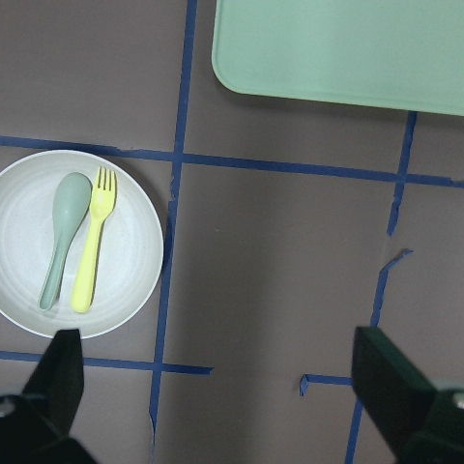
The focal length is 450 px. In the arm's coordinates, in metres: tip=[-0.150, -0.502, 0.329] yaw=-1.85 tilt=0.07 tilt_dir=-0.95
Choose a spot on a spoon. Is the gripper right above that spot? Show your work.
Spoon: pixel (72, 200)
Going straight down, the gripper lands at: (189, 219)
Gap right in the image: about -0.122 m
Gap up in the image: about 0.023 m
Image right, in the arm's axes = (cos(yaw), sin(yaw)) = (cos(-1.85), sin(-1.85)) = (-0.276, -0.961)
Image up, in the arm's axes = (-sin(yaw), cos(yaw)) = (0.961, -0.276)
Move = gap right * image right + gap up * image up = -0.122 * (-0.276, -0.961) + 0.023 * (0.961, -0.276) = (0.056, 0.111) m
Target = tip + move = (-0.150, -0.502) + (0.056, 0.111) = (-0.094, -0.391) m
Length of the move = sqrt(0.056^2 + 0.111^2) = 0.124 m
Lined up (within 0.02 m)? 0.124 >= 0.02, so no
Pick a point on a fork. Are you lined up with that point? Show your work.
Fork: pixel (103, 188)
Going straight down, the gripper lands at: (189, 219)
Gap right in the image: about -0.087 m
Gap up in the image: about 0.035 m
Image right, in the arm's axes = (cos(yaw), sin(yaw)) = (cos(-1.85), sin(-1.85)) = (-0.276, -0.961)
Image up, in the arm's axes = (-sin(yaw), cos(yaw)) = (0.961, -0.276)
Move = gap right * image right + gap up * image up = -0.087 * (-0.276, -0.961) + 0.035 * (0.961, -0.276) = (0.058, 0.074) m
Target = tip + move = (-0.150, -0.502) + (0.058, 0.074) = (-0.092, -0.428) m
Length of the move = sqrt(0.058^2 + 0.074^2) = 0.094 m
Lined up (within 0.02 m)? 0.094 >= 0.02, so no
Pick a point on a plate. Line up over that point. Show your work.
Plate: pixel (12, 226)
Going straight down, the gripper lands at: (189, 219)
Gap right in the image: about -0.190 m
Gap up in the image: about -0.004 m
Image right, in the arm's axes = (cos(yaw), sin(yaw)) = (cos(-1.85), sin(-1.85)) = (-0.276, -0.961)
Image up, in the arm's axes = (-sin(yaw), cos(yaw)) = (0.961, -0.276)
Move = gap right * image right + gap up * image up = -0.190 * (-0.276, -0.961) + (-0.004) * (0.961, -0.276) = (0.049, 0.184) m
Target = tip + move = (-0.150, -0.502) + (0.049, 0.184) = (-0.101, -0.318) m
Length of the move = sqrt(0.049^2 + 0.184^2) = 0.190 m
Already lined up (within 0.02 m)? 0.190 >= 0.02, so no
